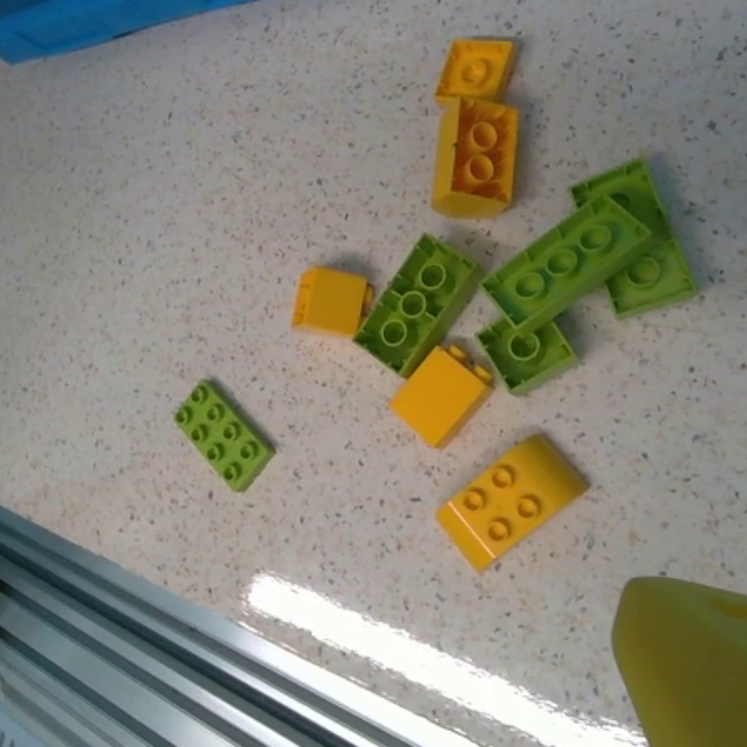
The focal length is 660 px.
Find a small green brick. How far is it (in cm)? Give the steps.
Pixel: (529, 357)
Edges: (496, 366), (559, 329)
Size in the image = sqrt((559 - 496)^2 + (366 - 329)^2) = 73 px
True size: about 3.1 cm
Depth = focal length * true size / size in the image = 660 * 3.1 / 73 = 28.0 cm
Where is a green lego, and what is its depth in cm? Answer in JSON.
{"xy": [599, 240], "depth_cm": 27.3}
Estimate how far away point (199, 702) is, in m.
0.370
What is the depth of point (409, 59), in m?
0.356
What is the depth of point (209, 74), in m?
0.431
